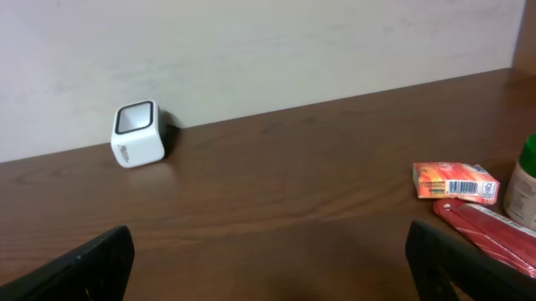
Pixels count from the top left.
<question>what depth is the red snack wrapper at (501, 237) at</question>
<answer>238mm</answer>
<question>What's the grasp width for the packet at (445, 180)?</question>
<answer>39mm</answer>
